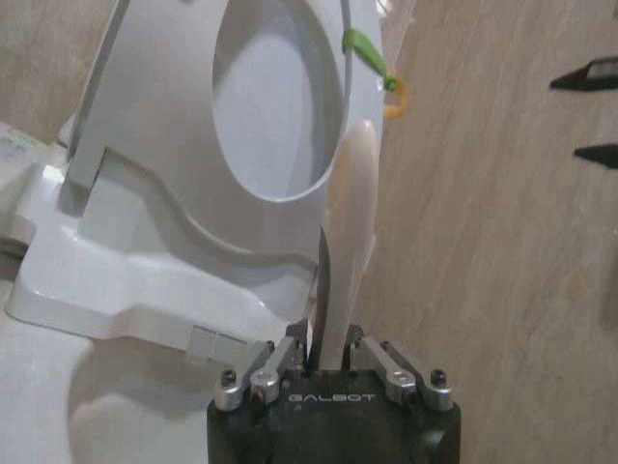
<question>Would the spot at pixel [577, 249] be farther from the viewpoint than the spot at pixel [439, 107]?</question>
<answer>No</answer>
<question>Depth of the spot at pixel [480, 281] from the viewer, in millimetres? Digits only.</question>
<answer>663</answer>
<question>Which one's further back, the spot at pixel [401, 131] or the spot at pixel [501, 289]?</question>
<answer>spot at pixel [401, 131]</answer>
<question>The spot at pixel [230, 229] nearer to the lens than the spot at pixel [497, 269]?</question>
<answer>Yes</answer>
<question>Estimate the true distance between the spot at pixel [480, 281] and the spot at pixel [497, 269]. Measure in millimetres. Digits only.</question>
<answer>39</answer>
<question>Estimate the true distance between the spot at pixel [230, 229] and the spot at pixel [439, 107]. Measure in millimetres. Digits only.</question>
<answer>682</answer>
